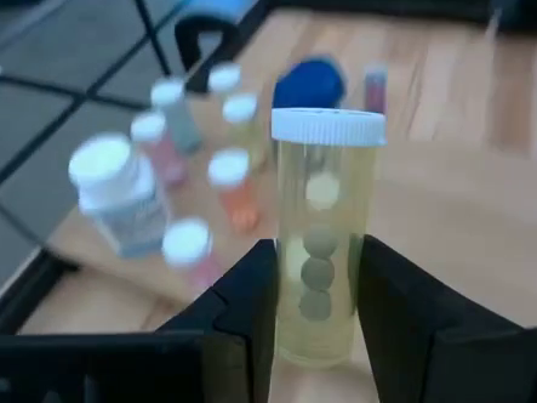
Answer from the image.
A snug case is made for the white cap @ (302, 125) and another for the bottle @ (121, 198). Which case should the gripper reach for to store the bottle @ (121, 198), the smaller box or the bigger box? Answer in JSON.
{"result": "the bigger box"}
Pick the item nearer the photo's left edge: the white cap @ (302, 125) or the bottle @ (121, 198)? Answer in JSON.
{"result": "the bottle"}
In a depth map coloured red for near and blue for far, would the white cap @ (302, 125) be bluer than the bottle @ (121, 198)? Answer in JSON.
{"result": "no"}
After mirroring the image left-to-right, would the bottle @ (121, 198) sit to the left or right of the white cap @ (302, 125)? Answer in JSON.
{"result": "right"}
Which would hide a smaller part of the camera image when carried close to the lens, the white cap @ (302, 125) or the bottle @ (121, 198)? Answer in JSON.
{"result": "the white cap"}
